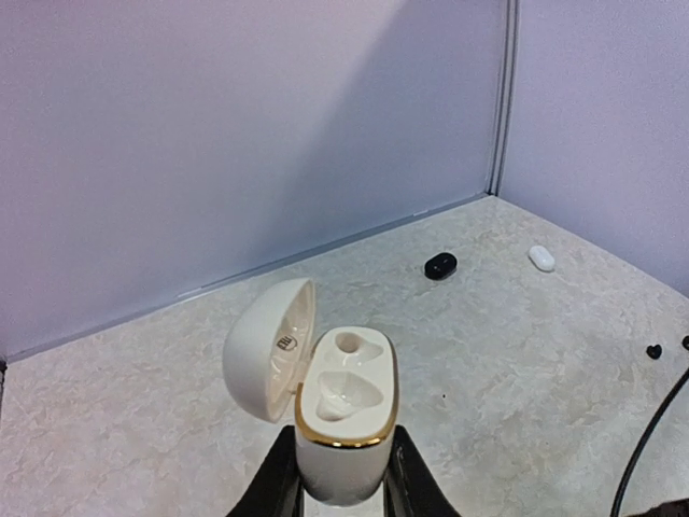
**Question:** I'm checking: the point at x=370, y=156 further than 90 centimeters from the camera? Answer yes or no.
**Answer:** no

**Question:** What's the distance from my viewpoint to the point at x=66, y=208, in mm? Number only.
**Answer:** 410

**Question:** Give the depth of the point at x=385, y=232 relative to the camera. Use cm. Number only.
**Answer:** 72.7

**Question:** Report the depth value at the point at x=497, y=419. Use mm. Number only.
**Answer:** 360

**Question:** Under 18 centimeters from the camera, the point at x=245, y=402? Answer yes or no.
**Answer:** yes

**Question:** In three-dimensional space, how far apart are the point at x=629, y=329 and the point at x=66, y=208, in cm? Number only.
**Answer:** 87.0

